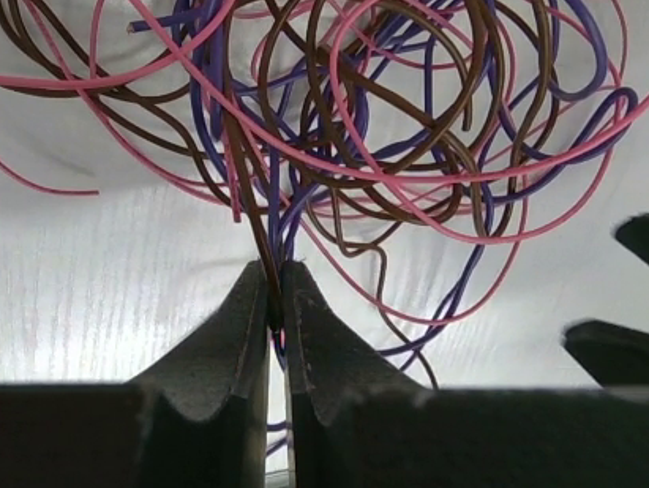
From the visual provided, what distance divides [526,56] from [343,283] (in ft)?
0.316

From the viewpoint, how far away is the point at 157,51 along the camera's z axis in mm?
147

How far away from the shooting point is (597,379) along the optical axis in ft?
0.553

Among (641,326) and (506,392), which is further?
(641,326)

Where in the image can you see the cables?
[375,51]

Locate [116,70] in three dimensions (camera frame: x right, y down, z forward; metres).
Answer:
(-0.052, -0.043, 0.145)

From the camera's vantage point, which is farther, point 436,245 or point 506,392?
point 436,245

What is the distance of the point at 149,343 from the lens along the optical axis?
191 mm

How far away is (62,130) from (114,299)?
0.055 m

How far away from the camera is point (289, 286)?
12.1 cm

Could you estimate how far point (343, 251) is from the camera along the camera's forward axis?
0.632 ft

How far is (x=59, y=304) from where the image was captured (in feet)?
0.555

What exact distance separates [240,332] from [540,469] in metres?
0.070

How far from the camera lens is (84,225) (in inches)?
6.31

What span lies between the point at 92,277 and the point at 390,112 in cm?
10.4

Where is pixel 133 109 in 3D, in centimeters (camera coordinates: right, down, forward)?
(-5.0, -3.4, 15.3)

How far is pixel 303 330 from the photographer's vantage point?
0.096 metres

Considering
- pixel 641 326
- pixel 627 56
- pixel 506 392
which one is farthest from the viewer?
pixel 641 326
